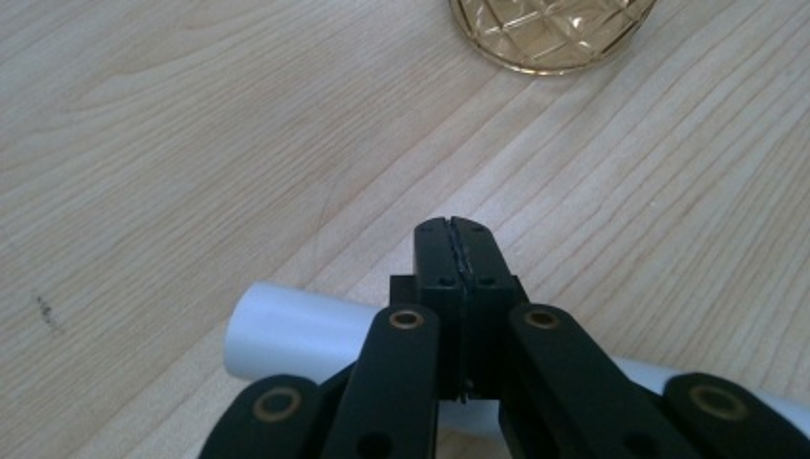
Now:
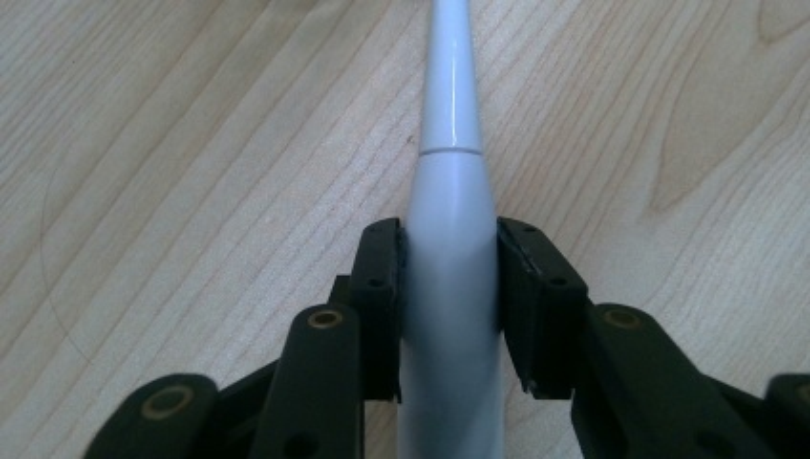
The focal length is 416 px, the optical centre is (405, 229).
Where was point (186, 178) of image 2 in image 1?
[446, 204]
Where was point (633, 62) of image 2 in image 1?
out of view
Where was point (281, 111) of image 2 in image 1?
[536, 163]
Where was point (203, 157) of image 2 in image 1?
[464, 190]
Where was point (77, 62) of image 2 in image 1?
[371, 104]
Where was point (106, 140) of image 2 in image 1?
[382, 164]
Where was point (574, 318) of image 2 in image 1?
on the gripper
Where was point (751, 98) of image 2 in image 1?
out of view
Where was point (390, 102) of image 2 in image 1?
[632, 169]
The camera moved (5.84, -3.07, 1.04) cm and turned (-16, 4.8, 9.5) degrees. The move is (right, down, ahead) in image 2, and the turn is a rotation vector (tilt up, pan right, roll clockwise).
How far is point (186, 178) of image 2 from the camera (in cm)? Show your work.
In image 1: (446, 204)
Lens distortion: small
Without the rotation = (446, 204) rotated by (16, -4.8, -9.5) degrees = (397, 79)
Shift in x = 397 - 186 = 211 px
Pixels from centre = 397 - 405 = -8 px
Depth = (focal length × move right - pixels from centre × move ahead) / shift = (416 × 5.84 - (-8) × 1.04) / 211 = (2429.44 - (-8.32)) / 211 = 2437.76 / 211 = 11.6 cm
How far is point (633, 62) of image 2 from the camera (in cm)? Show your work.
In image 1: out of view, so can't triangulate
Estimated depth ≈ 11.4 cm
